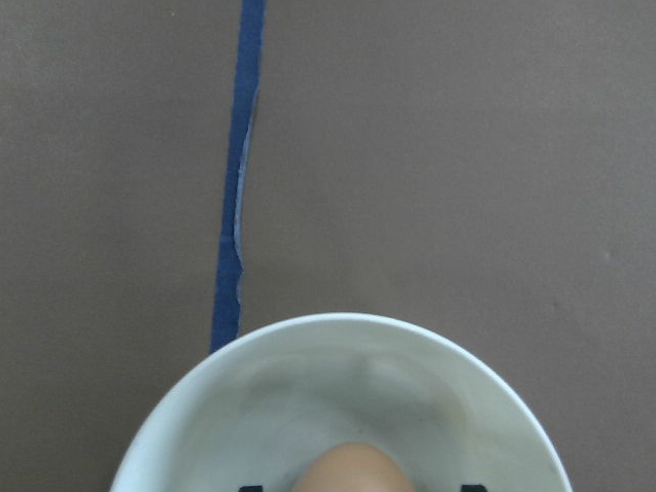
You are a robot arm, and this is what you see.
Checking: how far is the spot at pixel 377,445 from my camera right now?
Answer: around 0.166 metres
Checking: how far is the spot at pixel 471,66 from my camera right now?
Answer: around 0.194 metres
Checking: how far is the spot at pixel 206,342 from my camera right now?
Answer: around 0.174 metres
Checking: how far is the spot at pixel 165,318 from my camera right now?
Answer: around 0.175 metres
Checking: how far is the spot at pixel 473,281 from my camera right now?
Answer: around 0.179 metres
